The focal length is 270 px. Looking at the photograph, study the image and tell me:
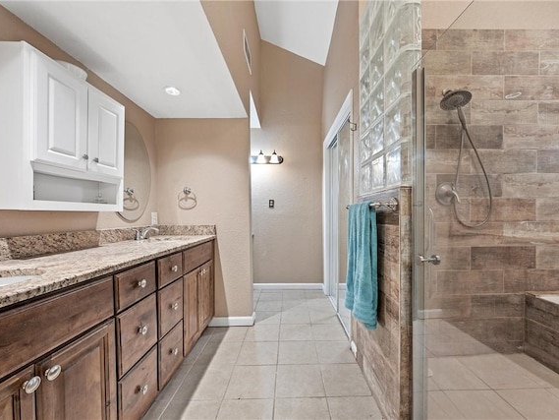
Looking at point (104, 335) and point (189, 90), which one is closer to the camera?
point (104, 335)

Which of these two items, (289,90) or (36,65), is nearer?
(36,65)

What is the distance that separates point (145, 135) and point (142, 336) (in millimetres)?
1942

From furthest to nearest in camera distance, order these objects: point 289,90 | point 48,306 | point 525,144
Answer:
point 289,90 → point 525,144 → point 48,306

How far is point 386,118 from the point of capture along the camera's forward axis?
1.51 meters

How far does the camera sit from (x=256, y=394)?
1742 mm

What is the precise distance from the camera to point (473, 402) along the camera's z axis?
115 centimetres

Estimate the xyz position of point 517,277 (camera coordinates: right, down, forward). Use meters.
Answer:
(1.00, 0.28, 1.09)

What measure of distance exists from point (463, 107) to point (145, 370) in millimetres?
2079

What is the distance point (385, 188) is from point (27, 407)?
5.44 ft

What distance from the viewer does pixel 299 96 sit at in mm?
4111

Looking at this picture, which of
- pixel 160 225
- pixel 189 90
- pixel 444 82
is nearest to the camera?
pixel 444 82

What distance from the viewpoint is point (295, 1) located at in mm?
3178

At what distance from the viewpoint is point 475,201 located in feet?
4.08

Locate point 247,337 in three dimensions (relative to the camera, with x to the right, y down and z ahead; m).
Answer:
(-0.30, 1.19, 2.56)

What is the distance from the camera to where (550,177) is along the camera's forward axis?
3.28 feet

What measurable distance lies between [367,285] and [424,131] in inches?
35.9

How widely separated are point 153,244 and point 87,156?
0.73 m

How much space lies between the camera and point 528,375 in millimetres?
991

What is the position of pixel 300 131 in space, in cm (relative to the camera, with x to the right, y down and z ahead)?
(32, -119, 411)

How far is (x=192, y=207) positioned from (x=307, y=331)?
1700 millimetres

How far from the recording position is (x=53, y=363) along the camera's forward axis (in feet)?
2.87

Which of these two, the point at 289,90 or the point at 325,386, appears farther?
the point at 289,90
